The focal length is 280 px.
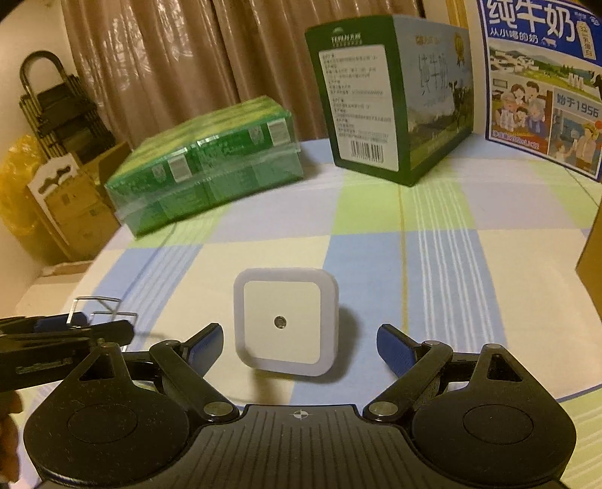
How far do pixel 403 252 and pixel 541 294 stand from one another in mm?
131

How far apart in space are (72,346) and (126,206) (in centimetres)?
26.9

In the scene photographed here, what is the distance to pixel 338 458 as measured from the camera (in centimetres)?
4.3

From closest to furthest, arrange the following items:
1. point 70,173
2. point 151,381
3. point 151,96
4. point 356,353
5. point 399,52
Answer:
point 151,381
point 356,353
point 399,52
point 70,173
point 151,96

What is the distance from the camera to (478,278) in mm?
194

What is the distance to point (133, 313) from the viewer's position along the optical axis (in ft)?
0.829

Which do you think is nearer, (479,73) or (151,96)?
(479,73)

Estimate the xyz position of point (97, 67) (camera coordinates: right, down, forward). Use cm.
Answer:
(-119.9, -114.1, 102.8)

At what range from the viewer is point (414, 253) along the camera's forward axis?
9.06 inches

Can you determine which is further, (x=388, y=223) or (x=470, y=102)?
(x=470, y=102)

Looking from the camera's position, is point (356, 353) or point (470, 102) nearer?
point (356, 353)

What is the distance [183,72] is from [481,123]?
1.318 meters

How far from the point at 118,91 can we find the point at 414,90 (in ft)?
5.496

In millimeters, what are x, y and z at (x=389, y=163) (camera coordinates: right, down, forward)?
(105, -115, 308)

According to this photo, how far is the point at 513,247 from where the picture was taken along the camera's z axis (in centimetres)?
20.5

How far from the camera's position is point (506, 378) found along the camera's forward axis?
0.065 meters

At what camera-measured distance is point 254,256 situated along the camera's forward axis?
27.5 cm

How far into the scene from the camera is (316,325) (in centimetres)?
15.6

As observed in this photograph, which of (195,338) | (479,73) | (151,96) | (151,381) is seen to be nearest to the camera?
(151,381)

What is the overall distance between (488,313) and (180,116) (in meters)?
1.564

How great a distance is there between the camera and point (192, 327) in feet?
0.736

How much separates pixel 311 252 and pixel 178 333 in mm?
140

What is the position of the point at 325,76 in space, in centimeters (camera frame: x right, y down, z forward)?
(3.0, -22.2, 28.8)
